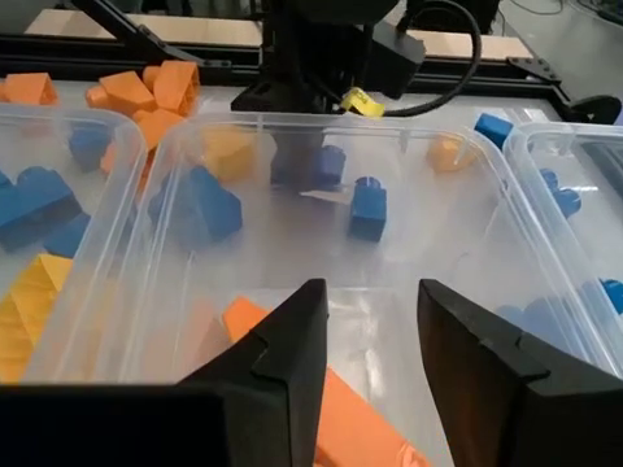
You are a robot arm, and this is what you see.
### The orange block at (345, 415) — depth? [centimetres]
24.8cm

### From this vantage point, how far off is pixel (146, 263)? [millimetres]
191mm

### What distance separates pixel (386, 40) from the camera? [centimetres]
29.8cm

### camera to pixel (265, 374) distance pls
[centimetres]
6.2cm

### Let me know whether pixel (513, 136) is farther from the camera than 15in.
No

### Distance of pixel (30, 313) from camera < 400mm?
Yes

